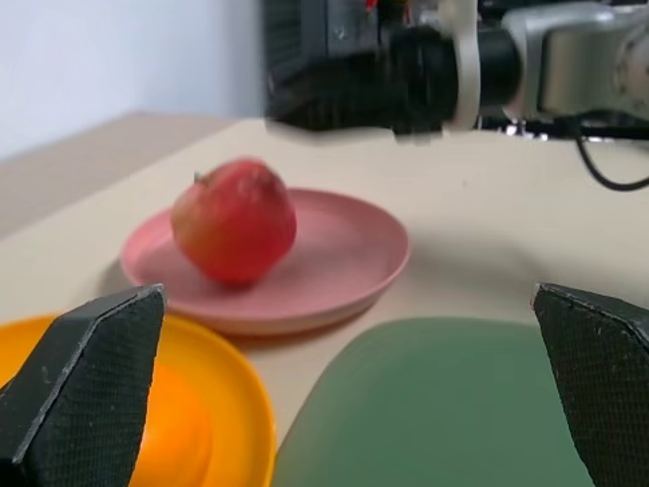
**Question:** I need the actual distance from the surface at (315, 103) to the surface at (345, 345), not the on-screen one. Round it. Reply in plain English.
**Answer:** In the real scene, the surface at (315, 103) and the surface at (345, 345) are separated by 13 cm, point to point.

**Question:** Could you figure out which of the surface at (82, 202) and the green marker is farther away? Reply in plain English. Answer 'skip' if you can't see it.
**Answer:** skip

**Question:** In this photo, does the orange lie less than 8 cm from the point the shot was taken from? Answer 'skip' if you can't see it.
**Answer:** No.

**Question:** Where along the depth axis is the surface at (426, 123), counting from the camera? Round it. Reply in plain English.
**Answer:** Measured from the camera, the surface at (426, 123) is 29 cm away.

